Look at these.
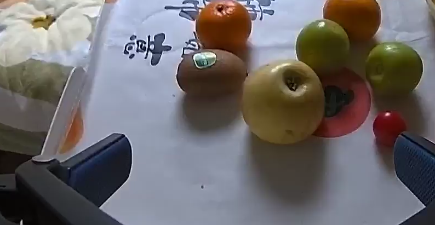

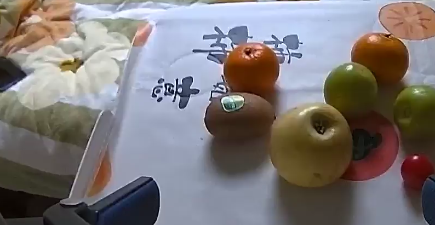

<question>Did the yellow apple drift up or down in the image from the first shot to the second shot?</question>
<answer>down</answer>
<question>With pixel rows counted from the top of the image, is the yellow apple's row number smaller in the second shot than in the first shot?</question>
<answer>no</answer>
